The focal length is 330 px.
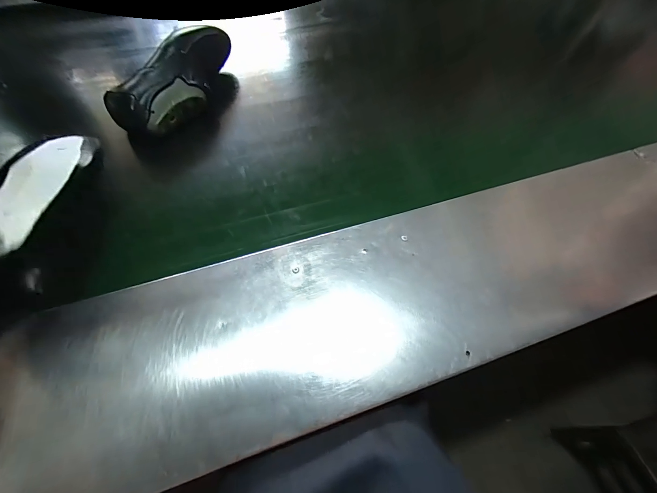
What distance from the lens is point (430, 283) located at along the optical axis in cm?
42.0

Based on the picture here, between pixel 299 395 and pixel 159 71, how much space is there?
56.8 cm

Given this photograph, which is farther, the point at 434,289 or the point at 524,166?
the point at 524,166

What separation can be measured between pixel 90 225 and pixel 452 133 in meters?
1.641

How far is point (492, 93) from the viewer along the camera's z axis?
4.935 feet

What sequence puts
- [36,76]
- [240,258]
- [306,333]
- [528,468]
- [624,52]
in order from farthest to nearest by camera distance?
[624,52], [36,76], [528,468], [240,258], [306,333]

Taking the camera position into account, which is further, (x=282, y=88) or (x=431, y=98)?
(x=431, y=98)

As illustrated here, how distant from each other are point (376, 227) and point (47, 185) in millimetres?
410

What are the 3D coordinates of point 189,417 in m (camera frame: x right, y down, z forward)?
(-0.141, 0.173, 0.330)

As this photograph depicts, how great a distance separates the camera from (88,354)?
1.168 feet

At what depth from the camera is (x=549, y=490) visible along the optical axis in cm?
96.7

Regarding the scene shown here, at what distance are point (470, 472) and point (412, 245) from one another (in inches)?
39.87

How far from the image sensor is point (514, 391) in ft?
3.570

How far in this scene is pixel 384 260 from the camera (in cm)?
43.9

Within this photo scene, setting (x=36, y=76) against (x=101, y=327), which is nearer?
(x=101, y=327)

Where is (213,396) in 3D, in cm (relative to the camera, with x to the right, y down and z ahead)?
(-11.9, 15.6, 33.8)

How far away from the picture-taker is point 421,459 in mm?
327

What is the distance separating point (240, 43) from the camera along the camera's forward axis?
77.2 centimetres

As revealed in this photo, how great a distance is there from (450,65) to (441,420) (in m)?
1.482

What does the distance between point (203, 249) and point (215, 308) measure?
4.59 inches

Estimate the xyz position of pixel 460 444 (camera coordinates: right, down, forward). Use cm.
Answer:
(44.1, 66.0, 109.1)

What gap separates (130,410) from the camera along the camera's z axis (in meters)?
0.335

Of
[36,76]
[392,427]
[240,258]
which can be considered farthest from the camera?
[36,76]
